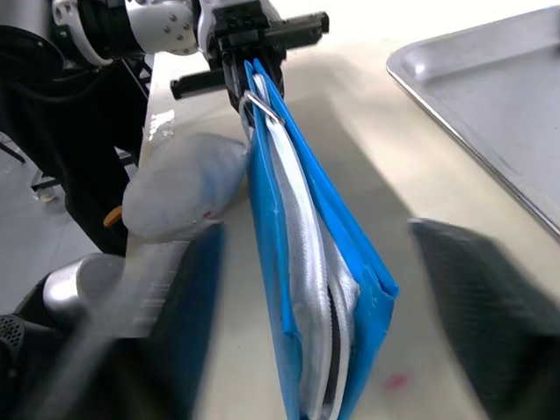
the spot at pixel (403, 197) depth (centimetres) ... 22
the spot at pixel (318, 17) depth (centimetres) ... 23
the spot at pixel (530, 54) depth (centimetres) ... 30
